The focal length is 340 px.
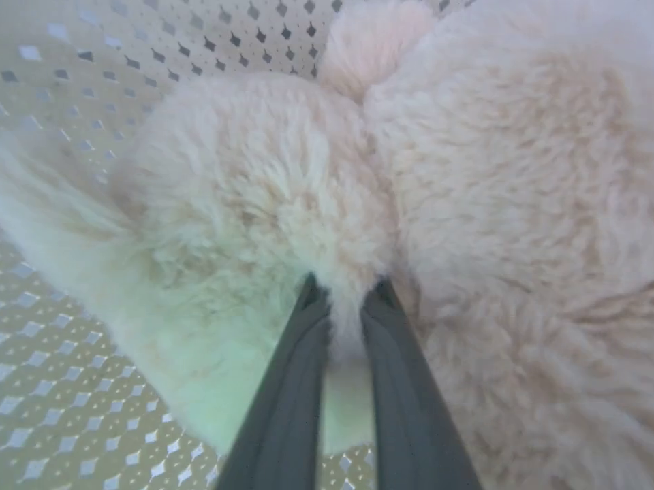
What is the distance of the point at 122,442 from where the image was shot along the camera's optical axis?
0.497 ft

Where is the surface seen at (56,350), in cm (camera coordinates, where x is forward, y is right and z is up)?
(14.9, -11.5, -4.5)

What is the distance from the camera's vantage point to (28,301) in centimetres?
14.2

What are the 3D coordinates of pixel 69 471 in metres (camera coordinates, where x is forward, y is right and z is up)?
(0.131, -0.098, -0.086)

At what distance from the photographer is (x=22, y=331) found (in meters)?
0.14

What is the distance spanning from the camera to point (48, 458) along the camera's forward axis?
0.13 metres

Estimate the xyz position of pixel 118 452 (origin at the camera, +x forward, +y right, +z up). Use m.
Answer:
(0.148, -0.088, -0.089)

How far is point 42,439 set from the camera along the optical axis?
5.20 inches

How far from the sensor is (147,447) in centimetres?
15.6

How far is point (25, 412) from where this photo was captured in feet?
0.43

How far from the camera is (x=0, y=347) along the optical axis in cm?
13.0

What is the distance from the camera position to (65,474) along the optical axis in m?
0.13
